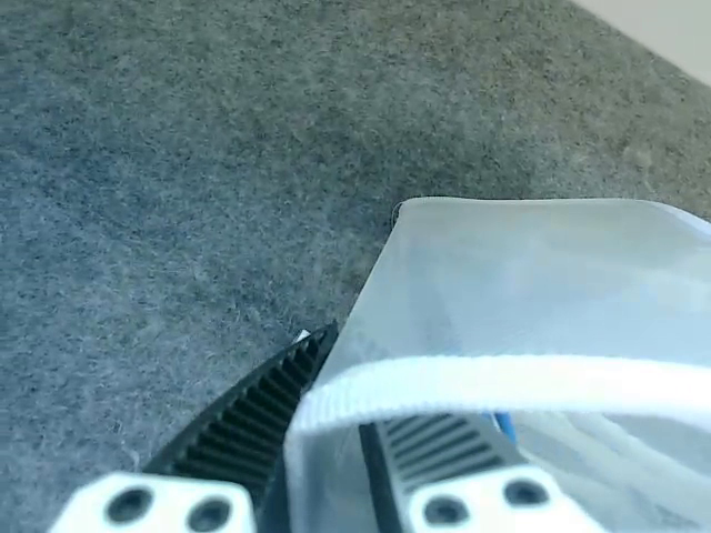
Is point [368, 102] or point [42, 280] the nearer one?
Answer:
point [42, 280]
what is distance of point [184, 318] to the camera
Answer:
23.0 centimetres
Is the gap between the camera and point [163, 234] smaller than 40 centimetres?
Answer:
yes
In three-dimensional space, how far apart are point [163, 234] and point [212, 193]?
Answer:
3.1 centimetres
